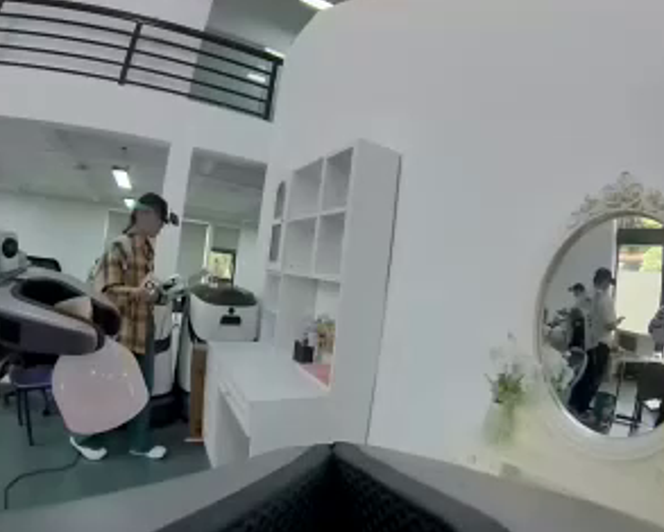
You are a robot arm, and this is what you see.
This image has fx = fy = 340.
What depth would a depth sensor at the camera report for the surface at x=513, y=338? (Unit: feet)
Answer:
3.3 ft
Please tell me the depth of the surface at x=479, y=333 as seen from the camera. (Unit: feet)
Answer:
3.8 ft
What is the depth value of the surface at x=62, y=89? (Unit: feet)
Answer:
9.4 ft
What distance is there between the surface at x=307, y=324 and the surface at x=44, y=250? (Unit: feet)
Answer:
20.3 ft
